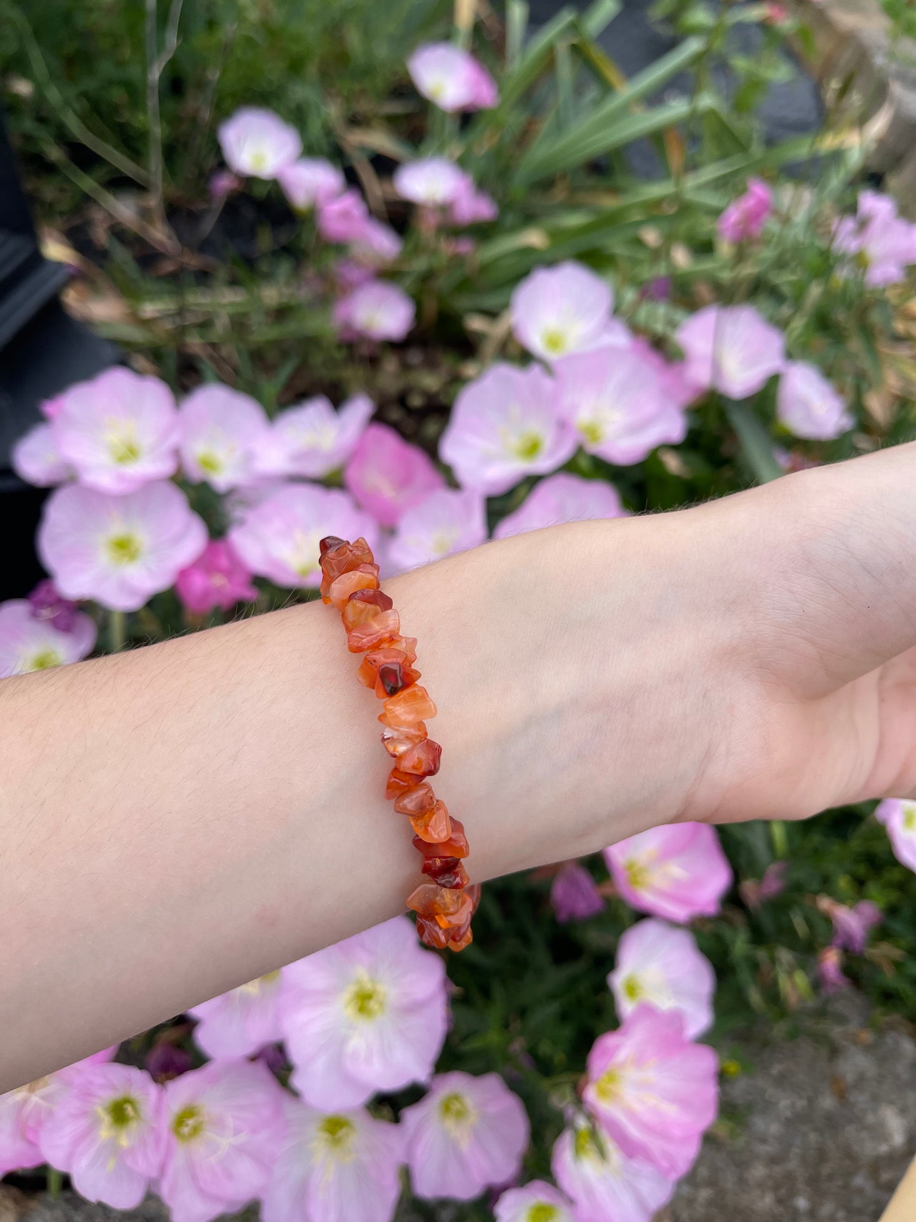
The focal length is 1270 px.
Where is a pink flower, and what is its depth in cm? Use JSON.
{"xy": [364, 1017], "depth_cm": 33.3}
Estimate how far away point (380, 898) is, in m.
0.31
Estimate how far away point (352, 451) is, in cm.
43.1
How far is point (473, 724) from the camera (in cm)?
31.8
